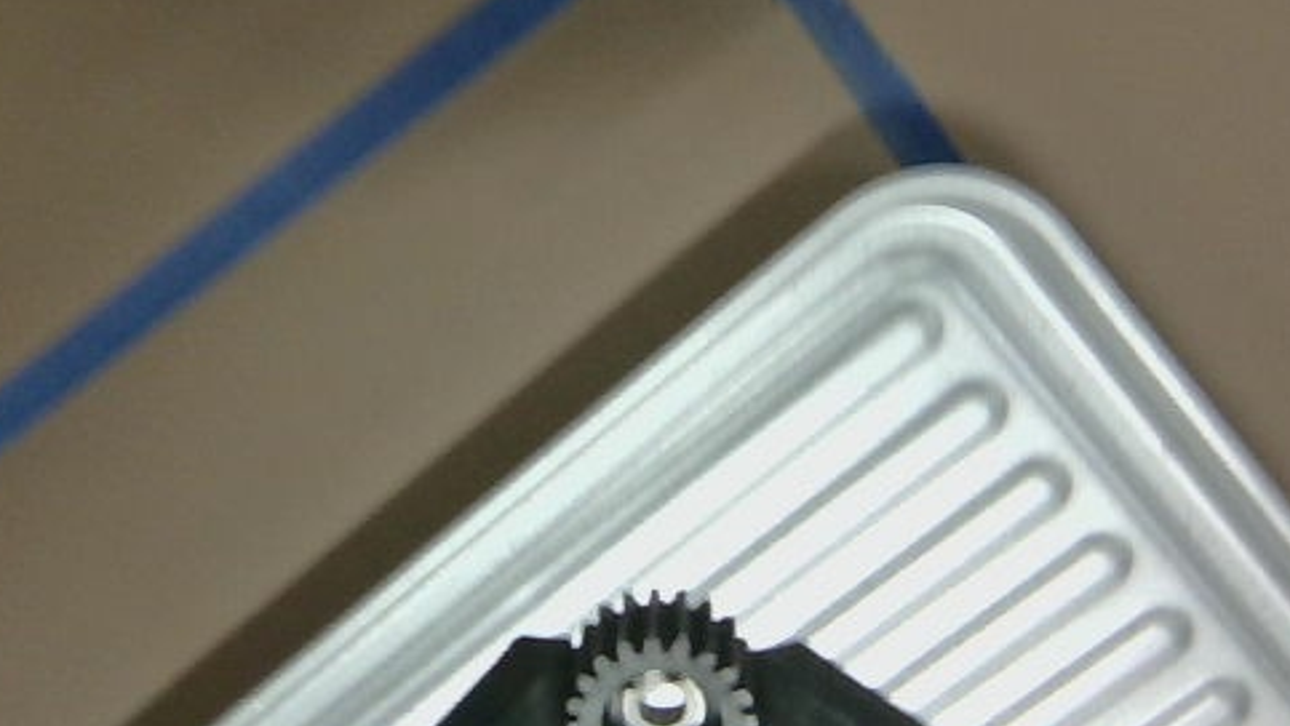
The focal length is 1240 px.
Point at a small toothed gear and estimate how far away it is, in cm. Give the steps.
Position in the image: (661, 724)
Edge pixels: (572, 699), (751, 699)
Span in pixels = 751 - 572 = 179 px
Real span ≈ 2.0 cm
Distance from the camera = focal length * real span / span in pixels = 1240 * 2.0 / 179 = 13.9 cm
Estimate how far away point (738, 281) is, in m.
0.229
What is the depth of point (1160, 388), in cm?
22.3
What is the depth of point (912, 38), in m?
0.219
